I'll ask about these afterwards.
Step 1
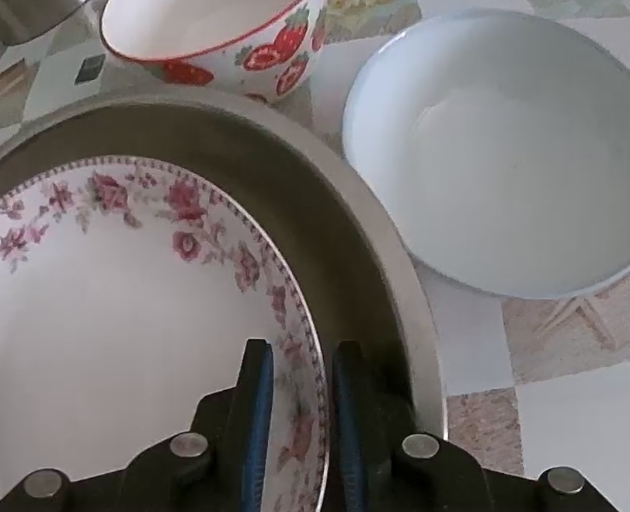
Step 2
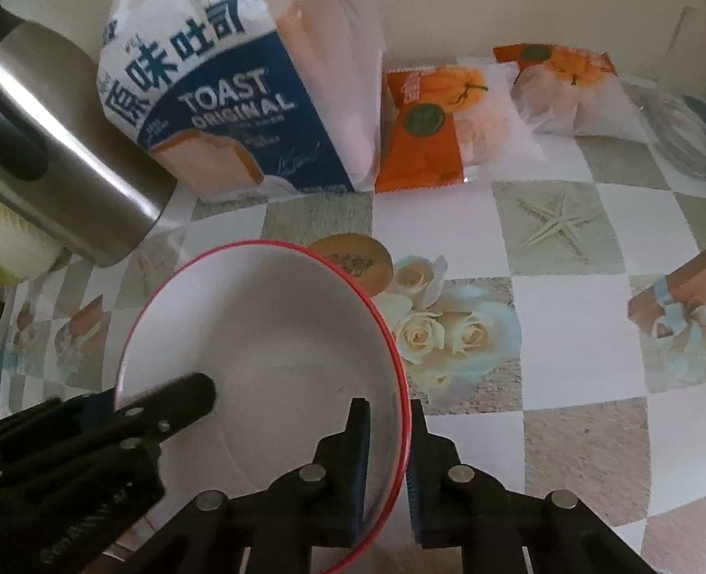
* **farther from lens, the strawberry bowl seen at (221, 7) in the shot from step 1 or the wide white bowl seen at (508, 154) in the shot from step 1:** The strawberry bowl.
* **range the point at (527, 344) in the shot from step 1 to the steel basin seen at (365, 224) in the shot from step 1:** 87 millimetres.
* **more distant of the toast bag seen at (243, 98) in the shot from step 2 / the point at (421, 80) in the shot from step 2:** The point at (421, 80) in the shot from step 2.
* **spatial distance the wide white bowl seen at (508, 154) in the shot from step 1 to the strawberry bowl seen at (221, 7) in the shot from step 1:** 177 millimetres.
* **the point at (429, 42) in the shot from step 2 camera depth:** 220 millimetres.
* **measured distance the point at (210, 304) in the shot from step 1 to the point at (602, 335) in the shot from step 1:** 146 millimetres.
